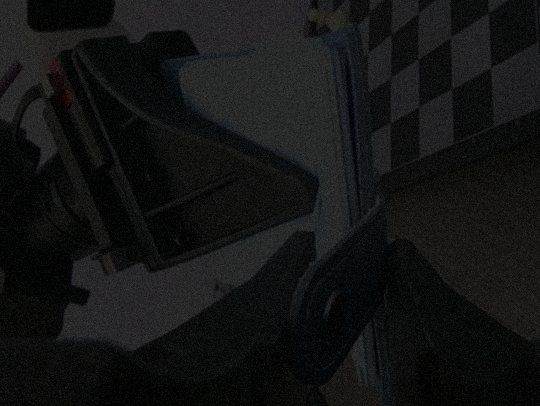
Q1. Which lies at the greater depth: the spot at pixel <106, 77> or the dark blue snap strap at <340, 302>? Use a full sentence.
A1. Between the spot at pixel <106, 77> and the dark blue snap strap at <340, 302>, the more distant from the lens is the spot at pixel <106, 77>.

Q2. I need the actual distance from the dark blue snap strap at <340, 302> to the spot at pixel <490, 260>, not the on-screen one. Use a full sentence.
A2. The dark blue snap strap at <340, 302> and the spot at pixel <490, 260> are 24.4 cm apart.

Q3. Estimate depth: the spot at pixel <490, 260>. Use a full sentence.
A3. The camera sees the spot at pixel <490, 260> at a depth of 32.2 cm.

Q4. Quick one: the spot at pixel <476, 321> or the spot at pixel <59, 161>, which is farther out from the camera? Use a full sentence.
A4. Comparing how far the spot at pixel <59, 161> and the spot at pixel <476, 321> are from the camera, the farther is the spot at pixel <59, 161>.

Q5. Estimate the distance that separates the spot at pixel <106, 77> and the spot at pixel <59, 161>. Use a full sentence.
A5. distance from the spot at pixel <106, 77> to the spot at pixel <59, 161> is roughly 7.0 cm

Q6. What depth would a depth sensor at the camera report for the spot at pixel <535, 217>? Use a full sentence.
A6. The distance between the lens and the spot at pixel <535, 217> is 29.2 cm.

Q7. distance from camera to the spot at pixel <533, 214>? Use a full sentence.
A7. The camera sees the spot at pixel <533, 214> at a depth of 29.3 cm.

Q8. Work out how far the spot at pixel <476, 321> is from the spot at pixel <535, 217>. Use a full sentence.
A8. Measured point to point, the spot at pixel <476, 321> and the spot at pixel <535, 217> are 23.4 cm apart.

